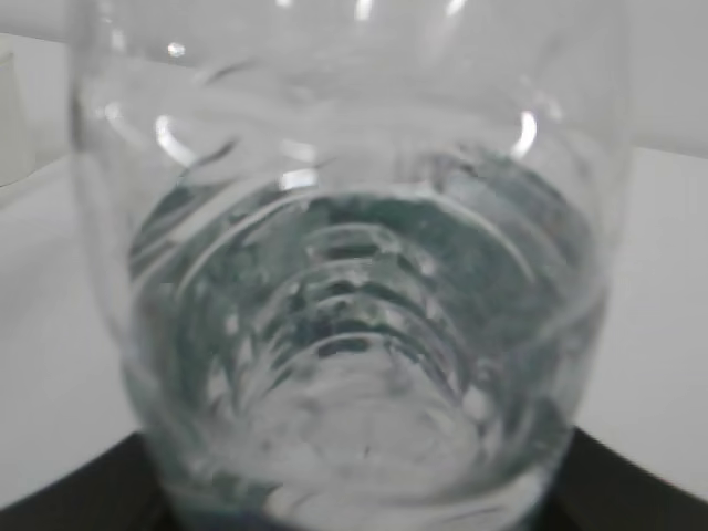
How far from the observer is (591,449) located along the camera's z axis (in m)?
0.07

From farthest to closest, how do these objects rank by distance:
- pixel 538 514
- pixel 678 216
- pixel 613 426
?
pixel 678 216, pixel 613 426, pixel 538 514

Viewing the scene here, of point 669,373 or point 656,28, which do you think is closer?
point 669,373

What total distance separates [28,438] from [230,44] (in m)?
0.30

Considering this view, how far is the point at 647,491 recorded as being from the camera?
2.57 inches

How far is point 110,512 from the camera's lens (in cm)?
6.1

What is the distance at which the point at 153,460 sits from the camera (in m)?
0.07

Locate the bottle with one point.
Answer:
(354, 277)

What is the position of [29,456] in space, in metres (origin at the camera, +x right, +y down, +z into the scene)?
(-0.132, 0.085, 0.221)

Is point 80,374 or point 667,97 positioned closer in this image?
point 80,374

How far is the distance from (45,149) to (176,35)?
13.2 cm

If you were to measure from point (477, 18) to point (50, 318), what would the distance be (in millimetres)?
324

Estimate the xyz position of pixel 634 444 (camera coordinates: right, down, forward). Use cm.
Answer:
(11.6, 8.3, 22.8)

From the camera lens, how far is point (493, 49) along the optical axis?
382mm

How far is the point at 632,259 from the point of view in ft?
1.07

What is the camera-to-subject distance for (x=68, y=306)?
11.38 inches

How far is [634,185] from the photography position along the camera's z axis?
0.39 metres
